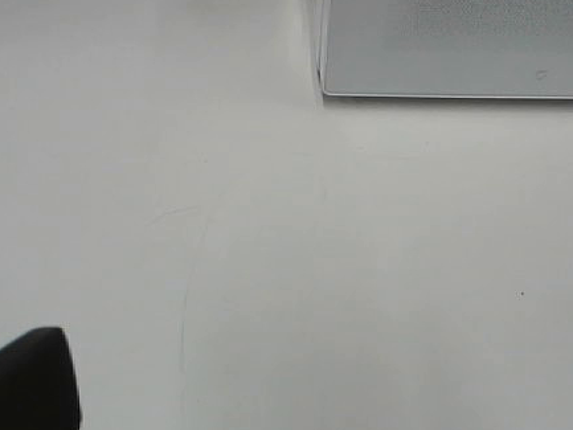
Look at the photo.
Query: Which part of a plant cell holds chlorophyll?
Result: The chloroplast
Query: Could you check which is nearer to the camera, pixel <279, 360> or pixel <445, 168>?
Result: pixel <279, 360>
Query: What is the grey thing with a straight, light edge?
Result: It looks like a flat grey panel with a speckled or finely textured surface, only partly in view.
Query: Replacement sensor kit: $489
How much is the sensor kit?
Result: The replacement sensor kit costs $489.
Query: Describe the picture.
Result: A mostly bare, lightly scratched whitish surface has part of a grey textured panel at the top right and a black shape, likely a gripper finger, at the bottom left.
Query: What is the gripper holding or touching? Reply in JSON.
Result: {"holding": null, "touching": null}
